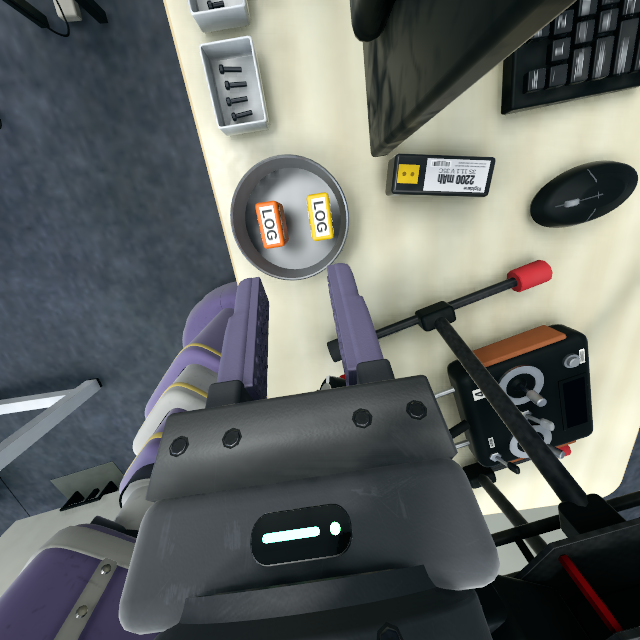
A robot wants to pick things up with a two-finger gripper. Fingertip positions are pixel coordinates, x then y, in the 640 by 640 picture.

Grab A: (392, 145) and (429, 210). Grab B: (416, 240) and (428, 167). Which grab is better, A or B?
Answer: A

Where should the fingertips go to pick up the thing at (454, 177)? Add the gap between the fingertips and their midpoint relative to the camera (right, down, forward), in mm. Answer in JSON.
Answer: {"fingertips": [[429, 207], [438, 147]], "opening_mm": 57, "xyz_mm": [120, -149, 288]}

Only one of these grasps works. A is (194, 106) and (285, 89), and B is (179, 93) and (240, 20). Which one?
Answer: A

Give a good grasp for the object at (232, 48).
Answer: [[203, 99], [275, 87]]

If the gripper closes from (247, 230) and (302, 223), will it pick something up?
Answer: Yes

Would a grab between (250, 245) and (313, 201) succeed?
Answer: No

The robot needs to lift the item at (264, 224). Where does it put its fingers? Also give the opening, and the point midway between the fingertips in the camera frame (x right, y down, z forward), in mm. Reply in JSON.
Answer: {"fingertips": [[253, 227], [295, 221]], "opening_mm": 43, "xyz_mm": [-46, -96, 273]}

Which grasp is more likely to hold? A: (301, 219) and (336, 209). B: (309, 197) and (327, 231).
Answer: A

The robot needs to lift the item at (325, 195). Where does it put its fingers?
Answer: [[298, 220], [339, 215]]

